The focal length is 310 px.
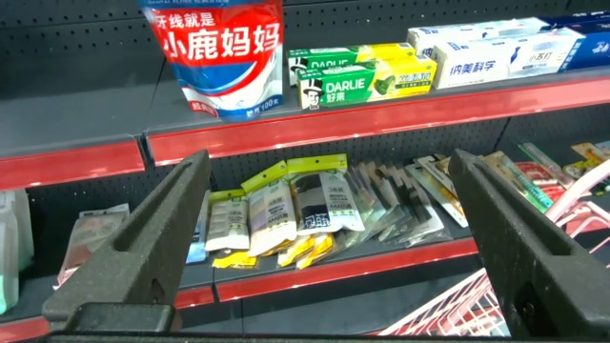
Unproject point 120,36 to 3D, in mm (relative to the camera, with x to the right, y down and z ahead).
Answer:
(-335, -242, 574)

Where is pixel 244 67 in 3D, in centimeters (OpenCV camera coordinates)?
(-6.8, -11.6, 35.9)

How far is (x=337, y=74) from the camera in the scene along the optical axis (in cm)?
39.0

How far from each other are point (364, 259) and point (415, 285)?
0.45 metres

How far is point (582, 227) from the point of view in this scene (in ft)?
2.71

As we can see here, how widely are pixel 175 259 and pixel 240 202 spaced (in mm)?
707

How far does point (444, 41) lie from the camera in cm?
45.9

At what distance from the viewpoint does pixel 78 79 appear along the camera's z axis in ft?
1.66

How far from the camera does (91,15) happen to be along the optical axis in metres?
0.55

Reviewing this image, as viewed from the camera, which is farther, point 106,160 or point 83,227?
point 83,227

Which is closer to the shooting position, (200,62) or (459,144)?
(200,62)

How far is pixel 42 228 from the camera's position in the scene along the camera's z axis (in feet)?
2.53

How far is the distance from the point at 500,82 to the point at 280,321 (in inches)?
33.79

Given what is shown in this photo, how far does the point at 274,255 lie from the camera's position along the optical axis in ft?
2.34

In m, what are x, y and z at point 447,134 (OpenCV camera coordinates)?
(0.417, -0.101, 0.921)

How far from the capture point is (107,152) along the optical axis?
1.266 ft

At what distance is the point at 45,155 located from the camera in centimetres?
37.7

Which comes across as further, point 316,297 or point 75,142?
point 316,297

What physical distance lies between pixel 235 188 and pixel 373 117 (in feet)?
1.72

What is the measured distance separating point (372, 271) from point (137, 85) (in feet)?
1.96

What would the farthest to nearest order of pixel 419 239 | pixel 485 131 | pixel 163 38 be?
1. pixel 485 131
2. pixel 419 239
3. pixel 163 38

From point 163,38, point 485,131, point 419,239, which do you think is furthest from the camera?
point 485,131

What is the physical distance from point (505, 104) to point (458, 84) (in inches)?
3.06
